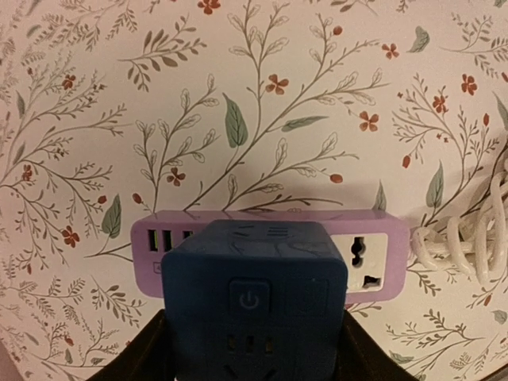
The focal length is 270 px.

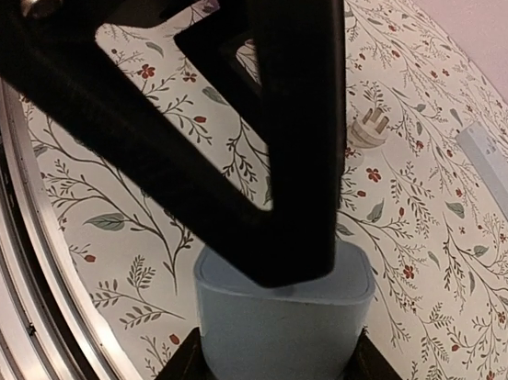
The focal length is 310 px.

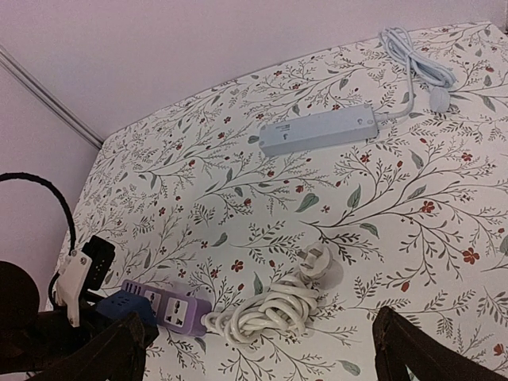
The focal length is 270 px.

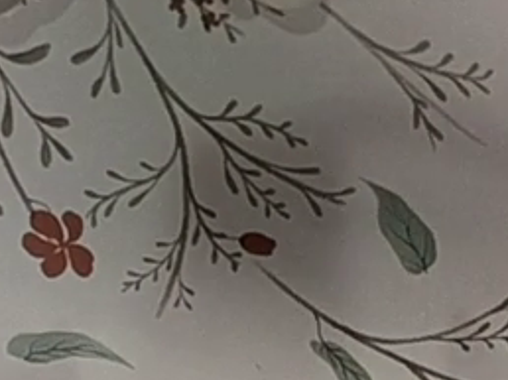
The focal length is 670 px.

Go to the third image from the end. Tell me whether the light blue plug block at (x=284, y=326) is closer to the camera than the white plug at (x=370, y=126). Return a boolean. true
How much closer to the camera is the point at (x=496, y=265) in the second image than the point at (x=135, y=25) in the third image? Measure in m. 0.174
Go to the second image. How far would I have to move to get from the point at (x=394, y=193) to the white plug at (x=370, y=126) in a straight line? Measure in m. 0.079
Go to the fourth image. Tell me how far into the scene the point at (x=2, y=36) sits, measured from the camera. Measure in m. 0.150
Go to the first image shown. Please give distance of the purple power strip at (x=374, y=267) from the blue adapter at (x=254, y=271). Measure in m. 0.086
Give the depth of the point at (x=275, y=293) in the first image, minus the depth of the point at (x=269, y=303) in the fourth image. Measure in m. -0.086
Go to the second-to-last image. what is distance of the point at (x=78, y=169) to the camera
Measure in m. 0.736
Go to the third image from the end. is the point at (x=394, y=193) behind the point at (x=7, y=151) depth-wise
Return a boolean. true
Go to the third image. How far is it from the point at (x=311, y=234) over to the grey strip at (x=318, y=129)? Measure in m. 0.143
